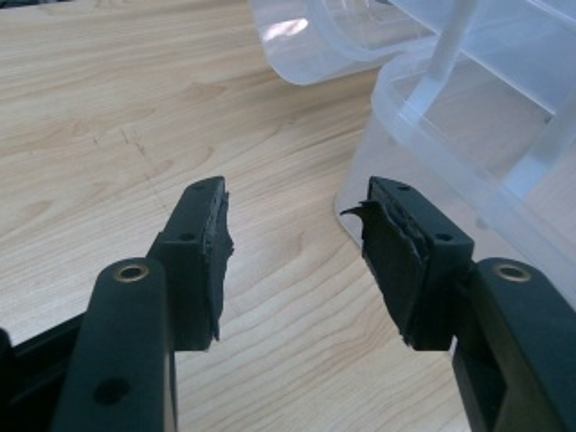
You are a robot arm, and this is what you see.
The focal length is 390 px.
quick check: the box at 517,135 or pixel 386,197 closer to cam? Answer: Pixel 386,197 is in front.
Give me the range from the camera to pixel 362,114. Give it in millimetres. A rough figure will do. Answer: Estimated at 353 millimetres.
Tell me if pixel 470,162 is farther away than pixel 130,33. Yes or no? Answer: no
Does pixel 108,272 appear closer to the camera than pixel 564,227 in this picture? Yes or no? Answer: yes
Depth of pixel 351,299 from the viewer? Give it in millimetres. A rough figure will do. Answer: About 238 millimetres from the camera.
